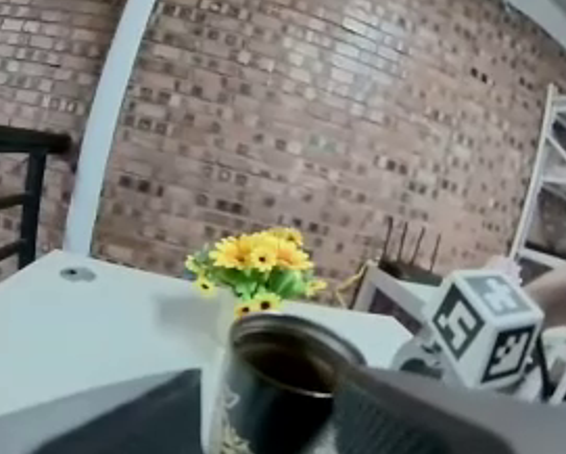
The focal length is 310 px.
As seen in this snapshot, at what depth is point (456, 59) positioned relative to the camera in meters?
1.328

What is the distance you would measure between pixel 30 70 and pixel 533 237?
2.713 meters

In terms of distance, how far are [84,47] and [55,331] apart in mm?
1183

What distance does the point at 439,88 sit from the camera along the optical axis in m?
1.339

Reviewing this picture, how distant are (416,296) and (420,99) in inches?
34.58

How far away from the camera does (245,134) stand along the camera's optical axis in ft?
3.942

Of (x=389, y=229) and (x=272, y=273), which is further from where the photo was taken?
(x=389, y=229)

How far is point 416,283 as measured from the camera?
3.914 feet

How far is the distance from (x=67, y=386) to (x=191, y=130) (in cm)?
105.0

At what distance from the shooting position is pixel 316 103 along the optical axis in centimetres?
123.6

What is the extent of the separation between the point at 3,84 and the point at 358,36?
4.998 feet

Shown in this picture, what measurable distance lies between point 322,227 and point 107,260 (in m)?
0.921

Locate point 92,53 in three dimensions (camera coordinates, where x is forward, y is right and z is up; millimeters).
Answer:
(1006, -741, 689)

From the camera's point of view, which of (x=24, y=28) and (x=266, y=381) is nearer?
(x=266, y=381)

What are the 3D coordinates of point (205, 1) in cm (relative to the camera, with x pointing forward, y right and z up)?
(105.5, -29.2, 90.1)

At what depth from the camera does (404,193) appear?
140.2 cm

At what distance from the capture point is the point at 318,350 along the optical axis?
191mm

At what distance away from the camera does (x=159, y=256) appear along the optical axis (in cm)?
122.5

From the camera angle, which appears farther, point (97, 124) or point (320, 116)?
point (320, 116)

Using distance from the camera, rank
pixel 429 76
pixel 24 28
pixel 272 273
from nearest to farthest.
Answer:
pixel 272 273 < pixel 24 28 < pixel 429 76

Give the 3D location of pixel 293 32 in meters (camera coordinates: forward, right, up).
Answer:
(1.154, 0.055, 0.791)

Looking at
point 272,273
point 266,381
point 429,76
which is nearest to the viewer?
point 266,381

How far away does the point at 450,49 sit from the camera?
131.0 centimetres
